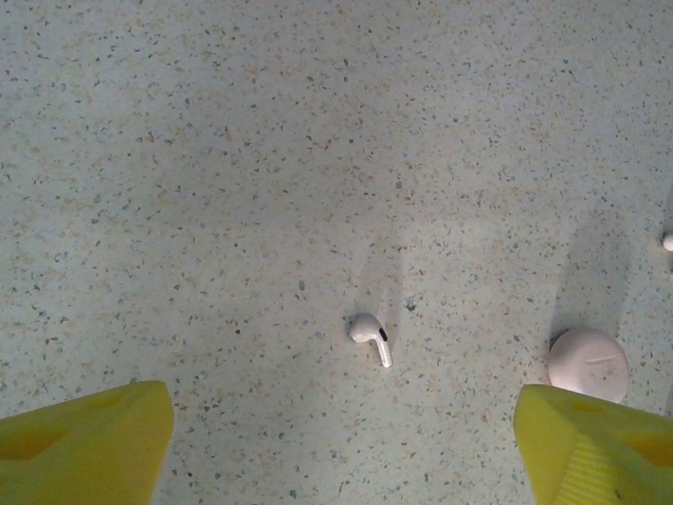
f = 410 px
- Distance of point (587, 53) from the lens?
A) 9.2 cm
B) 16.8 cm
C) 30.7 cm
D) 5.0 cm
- C) 30.7 cm
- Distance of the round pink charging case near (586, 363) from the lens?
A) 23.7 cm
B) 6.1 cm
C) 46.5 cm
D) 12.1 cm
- A) 23.7 cm
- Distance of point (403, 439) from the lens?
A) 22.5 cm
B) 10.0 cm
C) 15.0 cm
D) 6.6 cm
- A) 22.5 cm
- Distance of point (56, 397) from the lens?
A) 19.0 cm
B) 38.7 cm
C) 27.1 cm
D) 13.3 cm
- A) 19.0 cm
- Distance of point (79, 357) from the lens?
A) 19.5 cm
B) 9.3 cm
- A) 19.5 cm
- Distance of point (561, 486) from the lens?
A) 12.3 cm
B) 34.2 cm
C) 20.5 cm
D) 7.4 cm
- D) 7.4 cm
